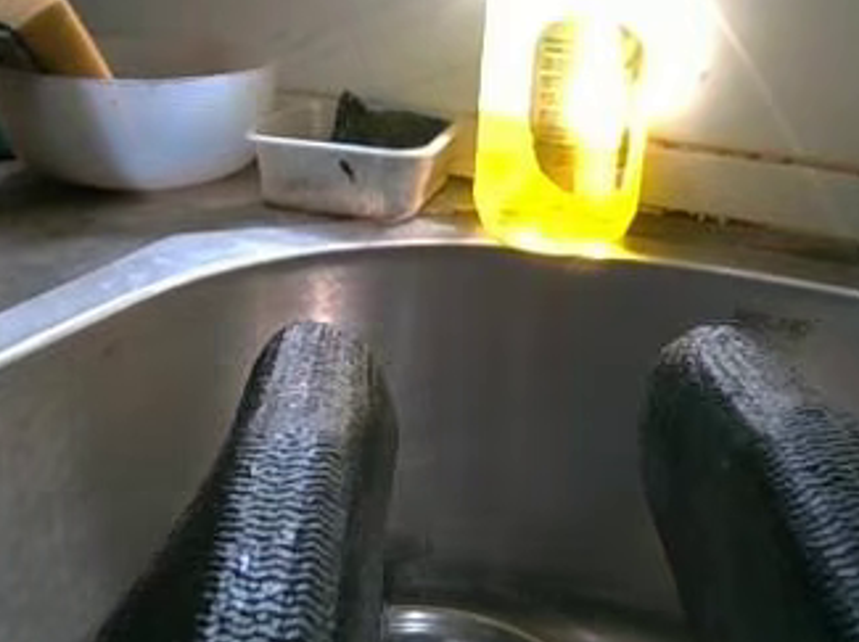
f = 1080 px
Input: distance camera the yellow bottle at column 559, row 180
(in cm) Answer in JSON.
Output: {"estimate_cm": 44.5}
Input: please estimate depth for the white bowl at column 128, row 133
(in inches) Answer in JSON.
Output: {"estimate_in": 18.5}
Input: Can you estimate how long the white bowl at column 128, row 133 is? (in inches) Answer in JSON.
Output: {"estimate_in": 4.4}
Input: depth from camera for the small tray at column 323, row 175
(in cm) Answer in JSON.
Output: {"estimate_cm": 47.2}
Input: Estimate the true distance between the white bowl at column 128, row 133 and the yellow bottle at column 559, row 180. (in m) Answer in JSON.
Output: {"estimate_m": 0.188}
